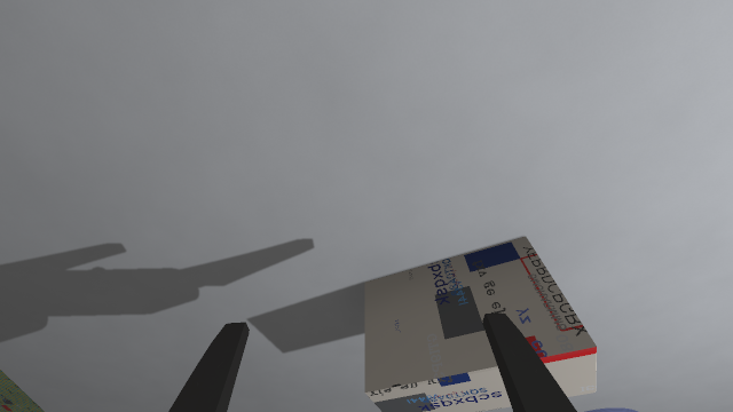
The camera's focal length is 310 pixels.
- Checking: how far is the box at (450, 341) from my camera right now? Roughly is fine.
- 7 inches.
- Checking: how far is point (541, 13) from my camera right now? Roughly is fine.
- 5 inches.
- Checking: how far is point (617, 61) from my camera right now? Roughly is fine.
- 6 inches.
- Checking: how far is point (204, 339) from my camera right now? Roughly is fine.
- 11 inches.
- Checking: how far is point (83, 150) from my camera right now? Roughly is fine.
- 6 inches.
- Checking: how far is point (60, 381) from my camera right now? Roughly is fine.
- 12 inches.
